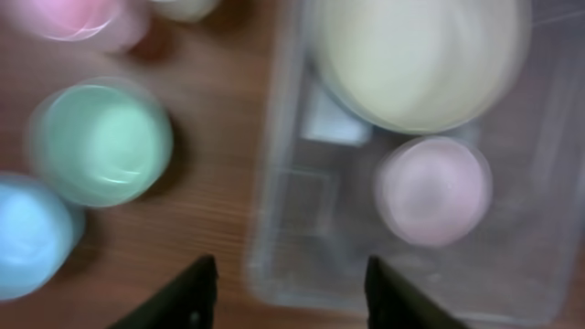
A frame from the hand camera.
500 millimeters forward along the gripper axis — would that still leave it short of the green bowl seen at (101, 142)?
Answer:
nope
Which direction, left or right, aligns the end effector with the blue bowl seen at (27, 233)?
Answer:
left
Need the left-right offset of the pink cup wrt the fingertips. Measure in millimetres.
Answer:
202 millimeters left
Is the pink cup beyond where the jaws end up after a 150 millimeters advance along their pointing direction?
Answer:
yep
Looking at the image, how far left or right of the fingertips is the cream bowl seen at (420, 59)? Measure in millimetres.
Answer:
142 millimeters right
